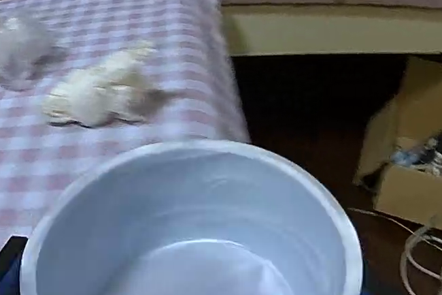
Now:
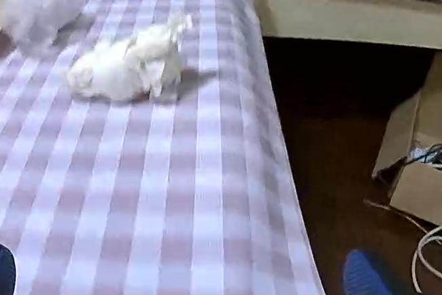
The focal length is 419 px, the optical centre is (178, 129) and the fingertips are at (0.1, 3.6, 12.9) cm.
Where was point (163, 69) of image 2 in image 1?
[129, 93]
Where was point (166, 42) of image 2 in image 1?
[131, 67]
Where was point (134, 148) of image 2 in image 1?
[109, 166]
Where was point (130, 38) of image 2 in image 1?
[99, 66]
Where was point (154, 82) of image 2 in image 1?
[121, 105]
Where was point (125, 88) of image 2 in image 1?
[96, 112]
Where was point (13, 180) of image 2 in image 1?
out of view
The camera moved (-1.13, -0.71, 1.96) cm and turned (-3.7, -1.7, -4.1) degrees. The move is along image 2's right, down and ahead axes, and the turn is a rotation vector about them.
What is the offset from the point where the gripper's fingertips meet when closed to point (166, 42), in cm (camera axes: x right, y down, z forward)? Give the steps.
Match in image 1: (131, 67)
Lens distortion: small
With the camera's turn undone = (131, 67) rotated by (3.7, 1.7, 4.1) degrees = (149, 36)
Disparity in x = 149 - 166 = -17 px
Pixels from centre = 149 - 178 = -29 px
Depth = (focal length · move right - pixels from centre · move ahead) / disparity = (419 · (-1.13) - (-29) · 1.96) / (-17) = (-473.47 - (-56.84)) / (-17) = -416.63 / (-17) = 24.5 cm
Right of the camera = (x - centre x) · depth / focal length = (166 - 178) · 24.5 / 419 = -0.7 cm
Down from the camera = (y - centre y) · depth / focal length = (42 - 129) · 24.5 / 419 = -5.1 cm
From the fingertips = (right, down, depth) - fingertips = (-0.7, -5.1, 24.5) - (0.1, 3.6, 12.9) = (-0.8, -8.7, 11.6) cm
Between the fingers? no
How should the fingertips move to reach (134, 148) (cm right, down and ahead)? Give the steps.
Match in image 1: (109, 166)
Lens distortion: small
With the camera's turn undone = (109, 166) rotated by (3.7, 1.7, 4.1) degrees = (120, 134)
Disparity in x = 120 - 134 = -14 px
Pixels from centre = 120 - 178 = -58 px
Depth = (focal length · move right - pixels from centre · move ahead) / disparity = (419 · (-1.13) - (-58) · 1.96) / (-14) = (-473.47 - (-113.68)) / (-14) = -359.79 / (-14) = 25.7 cm
Right of the camera = (x - centre x) · depth / focal length = (134 - 178) · 25.7 / 419 = -2.7 cm
Down from the camera = (y - centre y) · depth / focal length = (148 - 129) · 25.7 / 419 = 1.2 cm
From the fingertips = (right, down, depth) - fingertips = (-2.7, 1.2, 25.7) - (0.1, 3.6, 12.9) = (-2.8, -2.4, 12.8) cm
Between the fingers? no
